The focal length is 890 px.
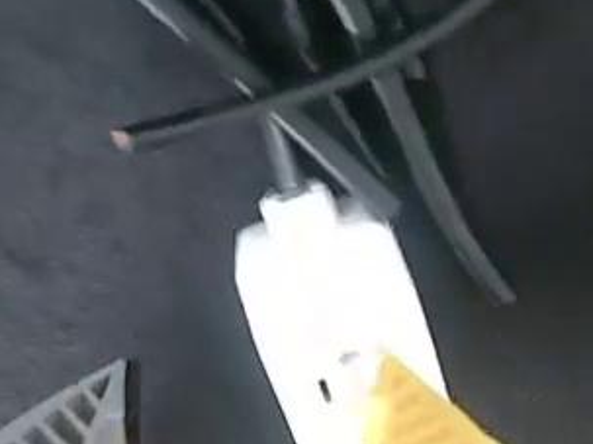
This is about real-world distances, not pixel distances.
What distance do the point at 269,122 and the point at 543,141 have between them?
50 millimetres

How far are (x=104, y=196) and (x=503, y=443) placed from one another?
0.109 meters

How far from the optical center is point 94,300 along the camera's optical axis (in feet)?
0.567

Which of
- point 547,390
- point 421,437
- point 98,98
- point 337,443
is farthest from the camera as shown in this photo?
point 547,390

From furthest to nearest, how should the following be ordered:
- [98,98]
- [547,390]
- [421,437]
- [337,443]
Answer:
[547,390] > [337,443] > [98,98] > [421,437]

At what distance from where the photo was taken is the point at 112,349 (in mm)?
180

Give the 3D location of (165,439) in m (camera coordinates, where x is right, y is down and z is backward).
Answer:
(-0.029, 0.049, -0.197)

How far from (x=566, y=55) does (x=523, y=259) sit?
4.1cm

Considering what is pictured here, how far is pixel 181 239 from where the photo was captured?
16.7cm

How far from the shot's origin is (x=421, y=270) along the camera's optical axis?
0.580 ft

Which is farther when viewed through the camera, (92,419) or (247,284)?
(247,284)

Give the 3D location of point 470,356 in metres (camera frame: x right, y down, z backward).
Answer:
(0.036, 0.028, -0.191)

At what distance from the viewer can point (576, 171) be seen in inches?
6.63

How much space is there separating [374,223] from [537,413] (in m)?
0.072

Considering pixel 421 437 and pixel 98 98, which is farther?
pixel 98 98

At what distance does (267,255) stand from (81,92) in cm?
4.3

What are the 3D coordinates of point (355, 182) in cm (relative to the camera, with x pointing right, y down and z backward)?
(1.0, -0.7, -15.2)

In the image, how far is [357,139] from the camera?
0.514 ft

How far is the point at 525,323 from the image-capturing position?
18.7cm

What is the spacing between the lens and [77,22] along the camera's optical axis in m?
0.142

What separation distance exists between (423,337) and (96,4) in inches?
3.19

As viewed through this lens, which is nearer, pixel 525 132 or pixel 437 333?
pixel 525 132

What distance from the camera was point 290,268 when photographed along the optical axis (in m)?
0.157
